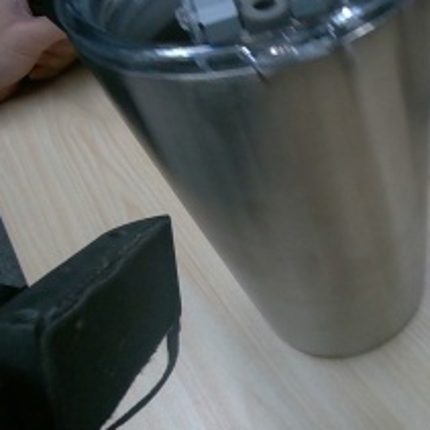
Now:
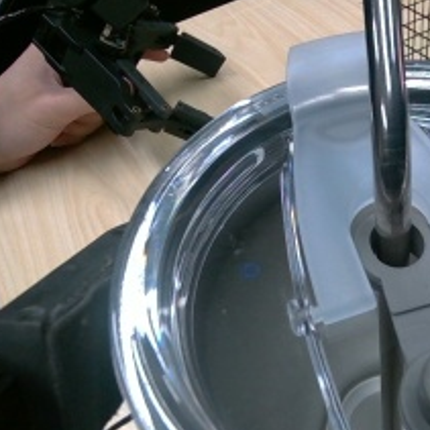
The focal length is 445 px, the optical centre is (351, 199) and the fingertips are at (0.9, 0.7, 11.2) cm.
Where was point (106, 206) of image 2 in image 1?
[86, 124]
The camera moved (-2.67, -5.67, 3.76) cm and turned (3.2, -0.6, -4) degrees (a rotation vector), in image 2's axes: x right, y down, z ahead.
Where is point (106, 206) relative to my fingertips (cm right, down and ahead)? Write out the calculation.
Same point in image 1: (86, 124)
Lens distortion: small
Corrected for the turn = (86, 124) rotated by (-3.2, 0.6, 4) degrees = (99, 132)
Parallax in y = 132 - 206 = -74 px
Pixels from centre = 132 - 199 = -67 px
Depth = (focal length · move down - pixels from centre · move ahead) / parallax = (445 · (-5.67) - (-67) · 3.76) / (-74) = (-2523.15 - (-251.92)) / (-74) = -2271.23 / (-74) = 30.7 cm
Right of the camera = (x - centre x) · depth / focal length = (106 - 351) · 30.7 / 445 = -16.9 cm
Down from the camera = (y - centre y) · depth / focal length = (206 - 199) · 30.7 / 445 = 0.5 cm
Offset = (right, down, depth) - fingertips = (-16.9, 0.5, 30.7) - (0.9, 0.7, 11.2) = (-17.8, -0.2, 19.5) cm
Between the fingers? no
